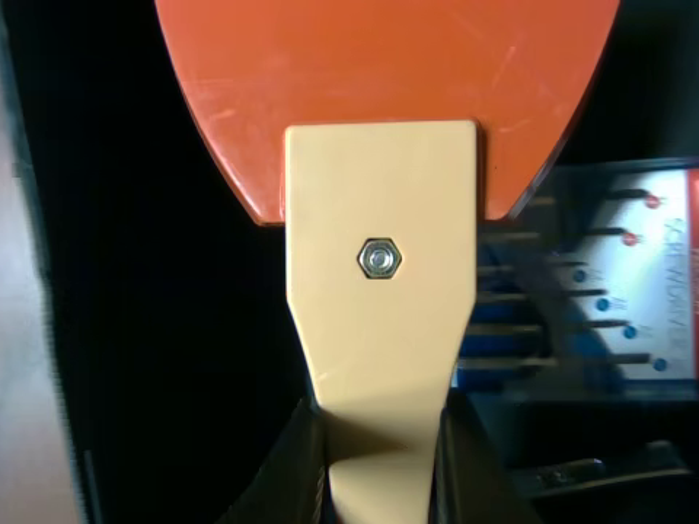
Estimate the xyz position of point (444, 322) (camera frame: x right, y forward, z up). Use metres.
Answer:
(0.017, 0.083, -0.011)

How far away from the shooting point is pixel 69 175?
0.103 m

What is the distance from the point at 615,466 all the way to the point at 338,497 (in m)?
0.108

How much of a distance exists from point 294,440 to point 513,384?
0.316 ft

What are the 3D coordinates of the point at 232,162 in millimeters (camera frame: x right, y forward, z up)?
(-21, 86, 18)

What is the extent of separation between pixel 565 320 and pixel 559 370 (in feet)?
0.052

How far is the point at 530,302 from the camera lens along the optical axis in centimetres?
14.7

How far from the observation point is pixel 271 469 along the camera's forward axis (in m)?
0.068

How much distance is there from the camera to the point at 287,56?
84 millimetres

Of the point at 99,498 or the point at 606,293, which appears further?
the point at 606,293

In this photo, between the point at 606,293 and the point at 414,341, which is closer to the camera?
the point at 414,341

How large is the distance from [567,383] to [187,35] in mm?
141

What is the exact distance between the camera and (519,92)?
83 millimetres

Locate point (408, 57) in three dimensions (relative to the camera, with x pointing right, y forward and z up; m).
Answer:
(0.010, 0.083, 0.036)

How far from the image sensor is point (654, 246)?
0.470 feet

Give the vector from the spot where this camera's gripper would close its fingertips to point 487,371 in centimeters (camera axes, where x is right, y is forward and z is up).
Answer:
(4.5, 5.4, 0.0)

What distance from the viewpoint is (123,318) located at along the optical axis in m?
0.112

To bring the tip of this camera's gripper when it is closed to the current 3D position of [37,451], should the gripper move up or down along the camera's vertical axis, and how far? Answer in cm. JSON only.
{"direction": "down", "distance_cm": 4.2}

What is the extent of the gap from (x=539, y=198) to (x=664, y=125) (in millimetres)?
46

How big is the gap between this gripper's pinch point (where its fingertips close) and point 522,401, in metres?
0.081

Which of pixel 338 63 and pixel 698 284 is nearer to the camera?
pixel 338 63

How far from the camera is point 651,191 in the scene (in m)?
0.142

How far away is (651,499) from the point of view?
147mm

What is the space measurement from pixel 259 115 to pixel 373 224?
0.094 ft

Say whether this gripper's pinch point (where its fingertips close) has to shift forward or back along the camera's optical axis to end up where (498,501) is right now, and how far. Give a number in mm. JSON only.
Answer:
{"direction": "back", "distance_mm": 34}
